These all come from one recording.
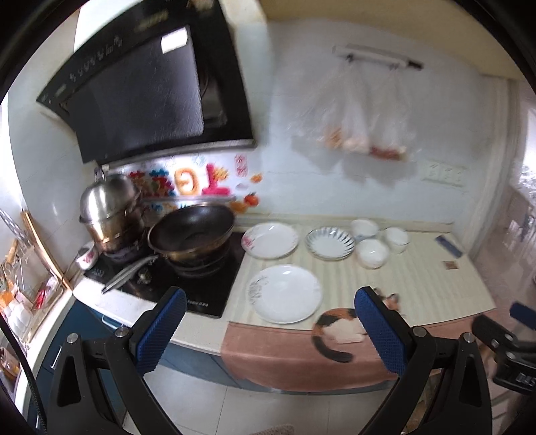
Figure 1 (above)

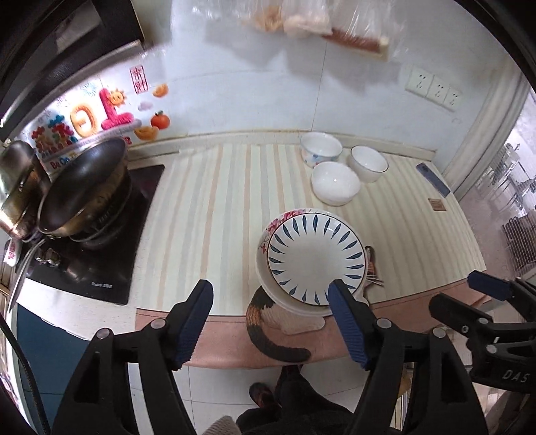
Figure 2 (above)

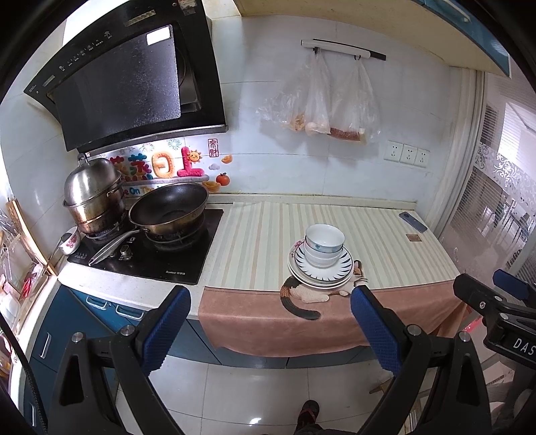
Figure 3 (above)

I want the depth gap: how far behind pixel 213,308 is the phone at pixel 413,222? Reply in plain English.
Estimated 0.303 m.

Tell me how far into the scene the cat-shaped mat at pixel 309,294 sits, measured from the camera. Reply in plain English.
That's 0.529 m.

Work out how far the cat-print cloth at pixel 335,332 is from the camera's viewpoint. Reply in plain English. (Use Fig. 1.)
Around 0.449 m.

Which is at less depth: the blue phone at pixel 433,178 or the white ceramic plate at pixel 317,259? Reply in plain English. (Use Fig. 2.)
The white ceramic plate.

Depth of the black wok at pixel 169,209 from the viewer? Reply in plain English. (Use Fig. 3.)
Close to 0.725 m.

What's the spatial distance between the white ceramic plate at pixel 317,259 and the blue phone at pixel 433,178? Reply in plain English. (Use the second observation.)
0.577 m or so.

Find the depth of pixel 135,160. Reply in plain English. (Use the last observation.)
I'd say 0.775 m.

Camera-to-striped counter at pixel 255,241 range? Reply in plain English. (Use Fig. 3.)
0.702 m, roughly.

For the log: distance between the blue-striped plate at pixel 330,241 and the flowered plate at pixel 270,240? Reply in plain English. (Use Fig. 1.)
~0.230 m

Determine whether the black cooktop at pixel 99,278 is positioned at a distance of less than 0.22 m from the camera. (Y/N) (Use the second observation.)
N

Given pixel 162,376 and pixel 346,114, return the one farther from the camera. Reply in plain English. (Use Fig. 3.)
The farther one is pixel 162,376.

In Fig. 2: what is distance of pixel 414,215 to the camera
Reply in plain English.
That's 0.454 m.

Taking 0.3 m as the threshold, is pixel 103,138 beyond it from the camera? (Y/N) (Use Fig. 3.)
Y

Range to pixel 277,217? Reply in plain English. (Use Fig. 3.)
Its depth is about 0.818 m.

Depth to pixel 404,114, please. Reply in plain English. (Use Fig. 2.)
Close to 0.464 m.

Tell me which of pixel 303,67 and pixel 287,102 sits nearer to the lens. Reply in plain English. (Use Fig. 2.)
Closer: pixel 303,67

